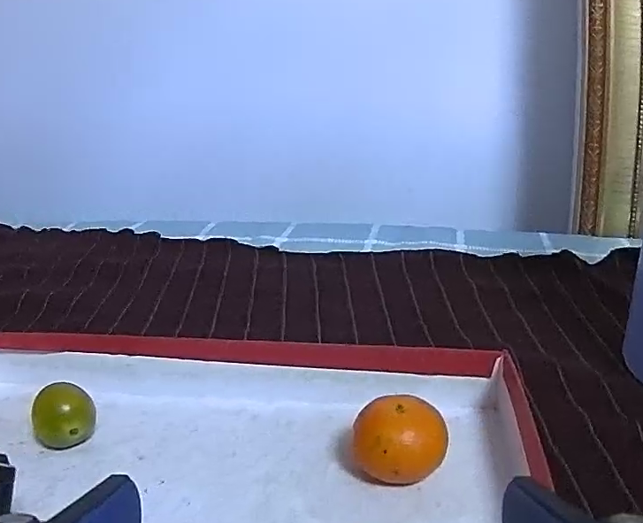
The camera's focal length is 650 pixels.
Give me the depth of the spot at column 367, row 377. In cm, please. about 34.5 centimeters
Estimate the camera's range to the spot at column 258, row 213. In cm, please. about 99.6 centimeters
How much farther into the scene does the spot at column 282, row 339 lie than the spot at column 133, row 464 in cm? about 13.9 centimeters
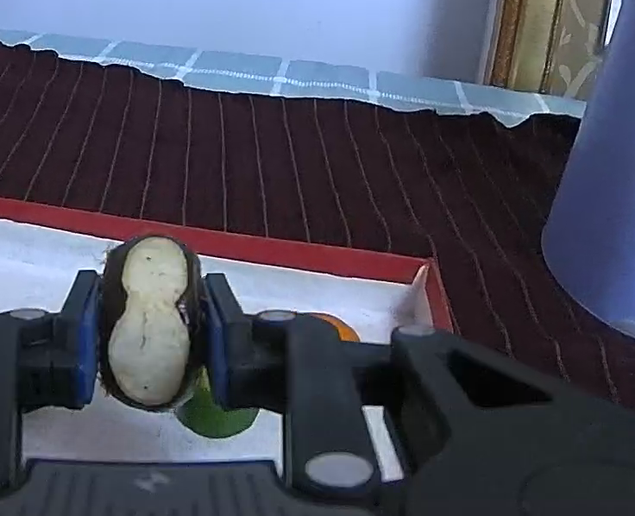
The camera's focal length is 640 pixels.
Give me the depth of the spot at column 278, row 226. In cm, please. about 38.1 centimeters
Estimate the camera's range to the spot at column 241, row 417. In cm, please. about 24.3 centimeters
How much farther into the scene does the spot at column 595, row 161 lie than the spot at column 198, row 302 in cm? about 21.5 centimeters
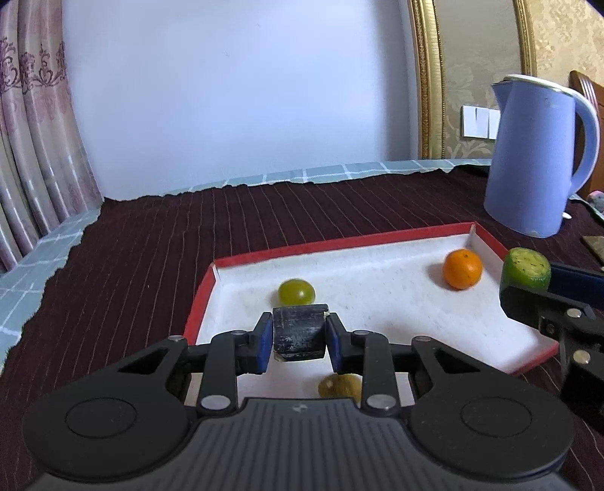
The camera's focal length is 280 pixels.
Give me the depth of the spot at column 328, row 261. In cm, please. about 30.3 centimeters
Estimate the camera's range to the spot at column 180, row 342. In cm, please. about 9.0 centimeters
